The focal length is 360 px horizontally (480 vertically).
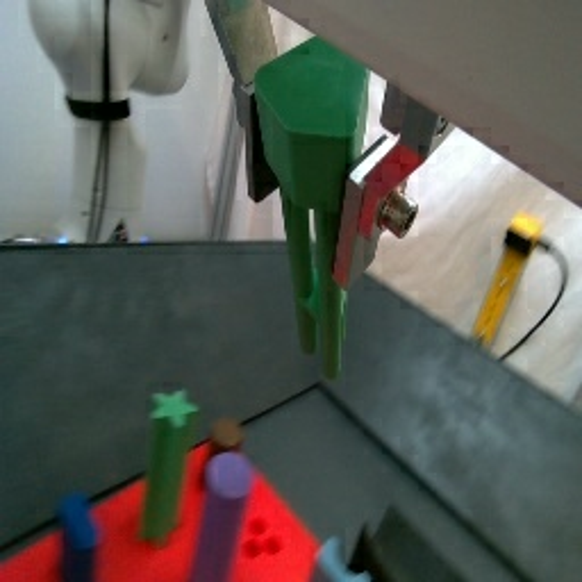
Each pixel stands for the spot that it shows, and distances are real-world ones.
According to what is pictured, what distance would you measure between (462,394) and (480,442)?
6.2cm

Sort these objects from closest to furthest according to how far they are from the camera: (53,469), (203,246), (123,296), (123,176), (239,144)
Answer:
(53,469), (123,296), (203,246), (123,176), (239,144)

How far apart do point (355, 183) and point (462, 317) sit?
68.3 cm

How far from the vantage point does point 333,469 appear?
1.700 feet

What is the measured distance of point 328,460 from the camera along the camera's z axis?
1.734ft

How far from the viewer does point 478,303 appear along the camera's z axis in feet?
2.254

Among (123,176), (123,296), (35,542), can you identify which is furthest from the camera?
(123,176)

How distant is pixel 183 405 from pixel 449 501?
1.423 ft

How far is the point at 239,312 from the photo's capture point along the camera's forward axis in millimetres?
558

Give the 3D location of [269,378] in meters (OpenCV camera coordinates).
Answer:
(-0.024, 0.103, 0.576)

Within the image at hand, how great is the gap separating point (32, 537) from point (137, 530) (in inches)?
4.29

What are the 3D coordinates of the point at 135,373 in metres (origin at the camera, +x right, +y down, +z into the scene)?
(-0.178, 0.072, 0.423)

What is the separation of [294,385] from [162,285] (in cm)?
26.1

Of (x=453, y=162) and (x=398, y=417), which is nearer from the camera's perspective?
(x=398, y=417)

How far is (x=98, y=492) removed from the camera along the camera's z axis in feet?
1.225

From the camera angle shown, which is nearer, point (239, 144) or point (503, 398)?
point (503, 398)

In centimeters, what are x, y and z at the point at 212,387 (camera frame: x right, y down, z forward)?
(-10.0, 9.9, 49.7)

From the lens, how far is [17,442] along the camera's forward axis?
33.1 centimetres

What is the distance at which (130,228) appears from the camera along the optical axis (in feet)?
2.009

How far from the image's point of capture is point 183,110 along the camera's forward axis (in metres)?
1.003

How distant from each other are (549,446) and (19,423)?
0.672 metres

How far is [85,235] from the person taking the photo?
57.8cm

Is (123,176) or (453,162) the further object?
(453,162)
